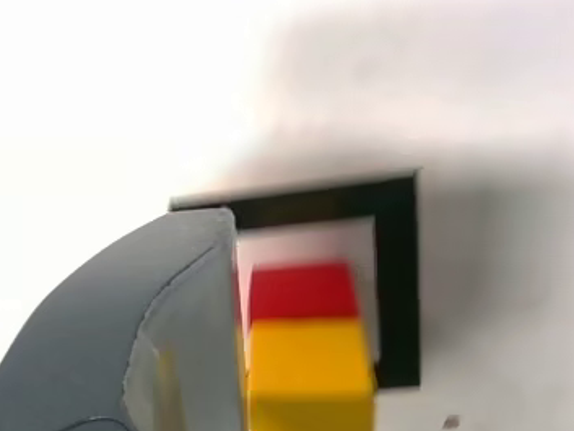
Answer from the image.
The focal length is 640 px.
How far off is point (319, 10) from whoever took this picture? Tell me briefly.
It's about 22.4cm away.

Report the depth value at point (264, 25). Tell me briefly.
Its depth is about 22.5cm.

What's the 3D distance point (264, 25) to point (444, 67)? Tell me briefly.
That's roughly 6.5cm.

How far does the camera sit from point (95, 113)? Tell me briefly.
The depth is 23.5cm.

